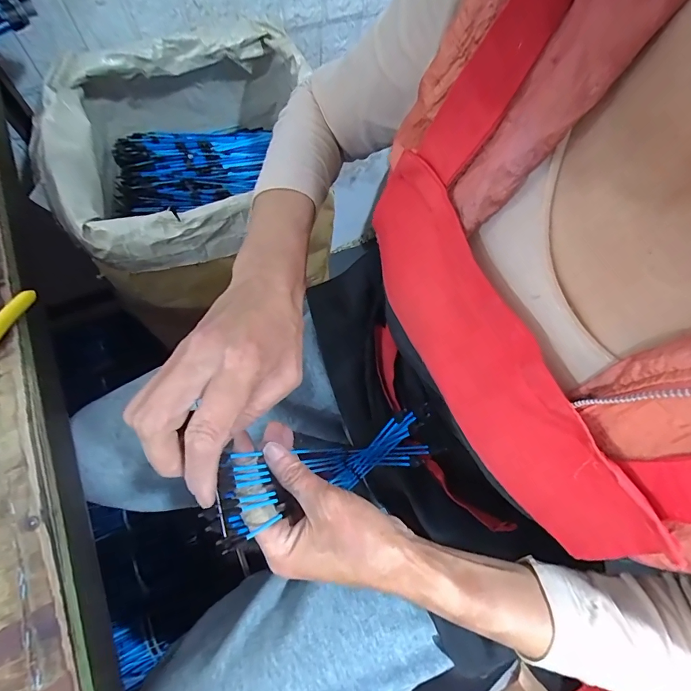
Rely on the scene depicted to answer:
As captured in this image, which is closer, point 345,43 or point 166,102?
point 166,102

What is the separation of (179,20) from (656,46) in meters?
0.633

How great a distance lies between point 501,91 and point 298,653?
1.255 ft

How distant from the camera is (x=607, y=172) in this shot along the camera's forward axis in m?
0.163

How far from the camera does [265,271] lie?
10.61 inches

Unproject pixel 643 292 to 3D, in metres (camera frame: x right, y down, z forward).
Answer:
(0.125, -0.022, 0.164)

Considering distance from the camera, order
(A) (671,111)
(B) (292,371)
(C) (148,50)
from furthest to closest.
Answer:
1. (C) (148,50)
2. (B) (292,371)
3. (A) (671,111)

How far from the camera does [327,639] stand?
0.306m

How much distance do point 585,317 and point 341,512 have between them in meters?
0.180

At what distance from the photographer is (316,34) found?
674 millimetres

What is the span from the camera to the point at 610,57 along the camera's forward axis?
144 millimetres

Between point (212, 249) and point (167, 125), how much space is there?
1.170 ft

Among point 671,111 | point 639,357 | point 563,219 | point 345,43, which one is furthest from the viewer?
point 345,43

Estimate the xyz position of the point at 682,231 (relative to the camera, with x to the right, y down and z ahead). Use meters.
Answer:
(0.126, -0.043, 0.147)

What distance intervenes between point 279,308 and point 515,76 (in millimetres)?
172

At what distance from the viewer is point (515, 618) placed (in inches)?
9.67

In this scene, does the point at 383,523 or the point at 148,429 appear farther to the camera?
the point at 383,523

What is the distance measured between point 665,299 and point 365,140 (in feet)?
0.910

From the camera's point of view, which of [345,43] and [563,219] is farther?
[345,43]

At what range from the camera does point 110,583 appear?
0.792 m

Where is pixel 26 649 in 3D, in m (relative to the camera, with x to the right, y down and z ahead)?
(-0.197, 0.188, 0.242)

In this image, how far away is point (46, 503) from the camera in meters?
0.278

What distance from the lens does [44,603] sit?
251 mm
